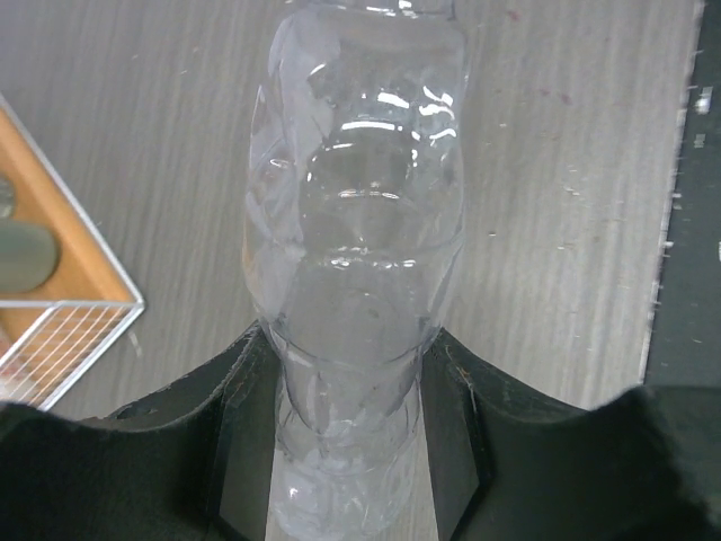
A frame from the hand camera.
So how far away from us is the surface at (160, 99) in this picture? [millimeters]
approximately 383 millimeters
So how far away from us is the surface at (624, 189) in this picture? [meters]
approximately 0.278 meters
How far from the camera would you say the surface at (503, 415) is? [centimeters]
approximately 6.6 centimeters
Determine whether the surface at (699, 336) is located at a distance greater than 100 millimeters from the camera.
yes
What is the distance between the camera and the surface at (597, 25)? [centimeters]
approximately 29.1 centimeters
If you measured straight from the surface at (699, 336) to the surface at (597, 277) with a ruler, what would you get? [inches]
approximately 2.5 inches
